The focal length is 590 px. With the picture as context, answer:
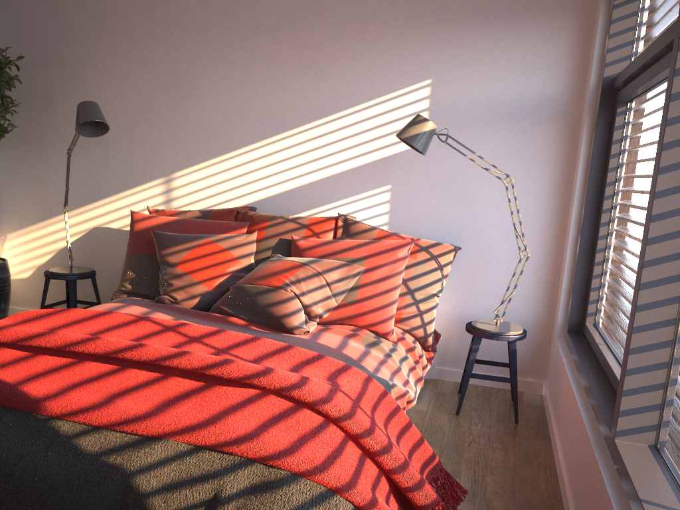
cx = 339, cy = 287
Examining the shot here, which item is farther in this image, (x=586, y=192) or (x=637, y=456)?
(x=586, y=192)

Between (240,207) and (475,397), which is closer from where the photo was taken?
(475,397)

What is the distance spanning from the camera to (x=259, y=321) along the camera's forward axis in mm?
2877

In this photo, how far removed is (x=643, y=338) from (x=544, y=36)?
2.18 meters

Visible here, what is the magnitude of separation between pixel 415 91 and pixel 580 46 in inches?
37.2

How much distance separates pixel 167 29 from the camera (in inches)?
155

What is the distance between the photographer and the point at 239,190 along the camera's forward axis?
13.1ft

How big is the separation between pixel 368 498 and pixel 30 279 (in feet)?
12.7

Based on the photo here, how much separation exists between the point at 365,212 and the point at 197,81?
1439 mm

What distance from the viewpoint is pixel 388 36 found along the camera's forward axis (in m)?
3.57

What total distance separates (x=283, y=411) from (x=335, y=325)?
4.02 feet

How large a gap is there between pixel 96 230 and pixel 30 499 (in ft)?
9.42

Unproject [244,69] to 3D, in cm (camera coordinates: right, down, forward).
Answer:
(-62, -142, 384)

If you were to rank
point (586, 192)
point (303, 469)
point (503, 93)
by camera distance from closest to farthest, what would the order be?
1. point (303, 469)
2. point (586, 192)
3. point (503, 93)

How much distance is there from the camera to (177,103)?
3999 millimetres

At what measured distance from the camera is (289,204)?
3.91 m

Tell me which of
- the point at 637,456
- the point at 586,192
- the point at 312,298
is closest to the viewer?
the point at 637,456

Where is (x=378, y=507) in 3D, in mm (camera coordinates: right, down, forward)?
(110, 633, 1689)

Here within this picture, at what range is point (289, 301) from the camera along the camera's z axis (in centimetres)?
284

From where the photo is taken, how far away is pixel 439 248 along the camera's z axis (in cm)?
351

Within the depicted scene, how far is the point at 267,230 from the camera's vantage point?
361 cm

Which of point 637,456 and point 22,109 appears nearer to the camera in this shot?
point 637,456

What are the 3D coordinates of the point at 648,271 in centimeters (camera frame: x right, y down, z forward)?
(96, -5, 183)
